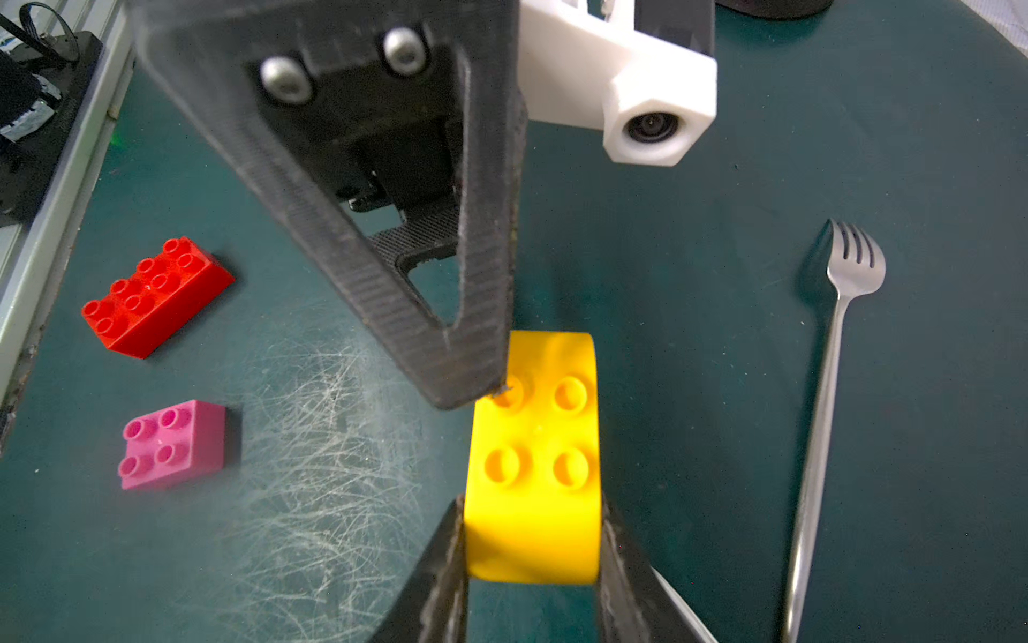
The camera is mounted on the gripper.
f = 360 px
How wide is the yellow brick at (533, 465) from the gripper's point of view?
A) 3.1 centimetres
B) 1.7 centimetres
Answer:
A
